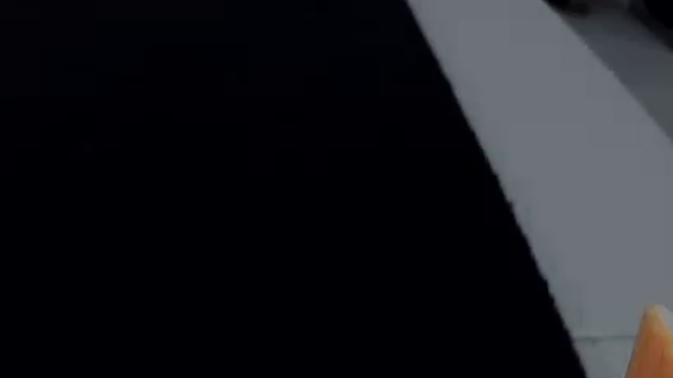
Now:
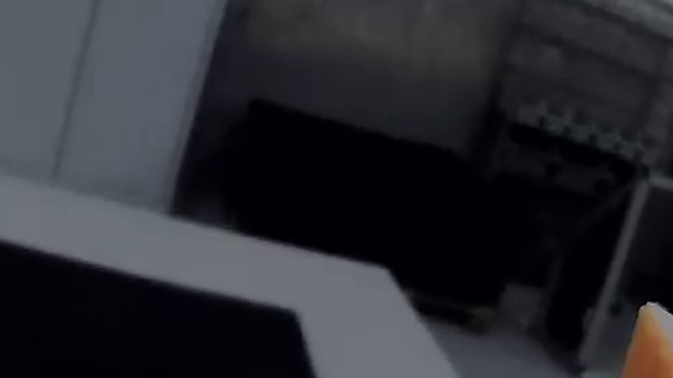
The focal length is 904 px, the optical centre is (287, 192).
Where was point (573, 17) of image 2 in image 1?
out of view
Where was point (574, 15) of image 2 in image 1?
out of view
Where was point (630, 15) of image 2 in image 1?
out of view
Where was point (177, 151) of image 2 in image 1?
out of view
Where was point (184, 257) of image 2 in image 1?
out of view
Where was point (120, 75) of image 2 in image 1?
out of view
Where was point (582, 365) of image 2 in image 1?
out of view
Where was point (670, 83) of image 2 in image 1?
out of view
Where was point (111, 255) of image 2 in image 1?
out of view
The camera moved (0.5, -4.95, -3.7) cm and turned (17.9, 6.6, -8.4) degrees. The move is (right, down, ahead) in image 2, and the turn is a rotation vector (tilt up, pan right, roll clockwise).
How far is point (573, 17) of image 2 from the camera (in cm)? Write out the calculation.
In image 1: out of view, so can't triangulate
Depth: about 418.9 cm
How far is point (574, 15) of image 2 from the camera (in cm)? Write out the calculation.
In image 1: out of view, so can't triangulate
Depth: about 418.7 cm
